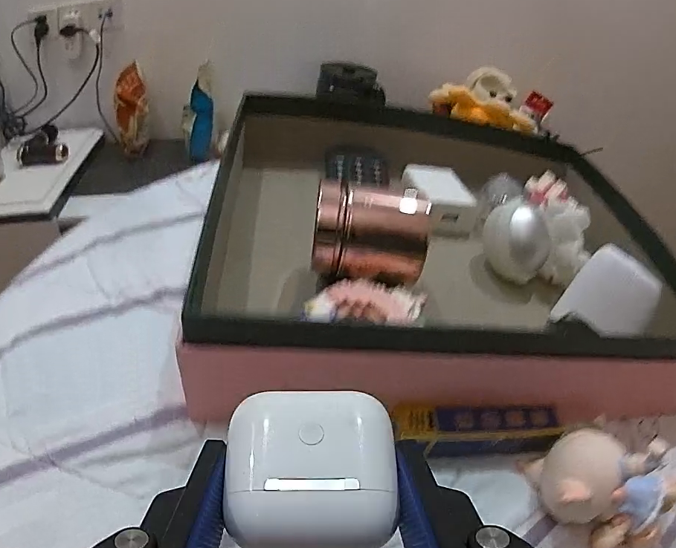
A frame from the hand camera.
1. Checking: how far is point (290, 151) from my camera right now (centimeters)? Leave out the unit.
33.8
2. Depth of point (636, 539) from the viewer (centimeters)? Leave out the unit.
14.5
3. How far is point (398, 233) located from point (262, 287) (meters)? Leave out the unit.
0.077
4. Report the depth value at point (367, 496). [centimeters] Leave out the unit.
9.1
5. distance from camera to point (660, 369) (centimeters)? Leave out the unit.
18.0
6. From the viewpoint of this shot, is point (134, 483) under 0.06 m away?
No
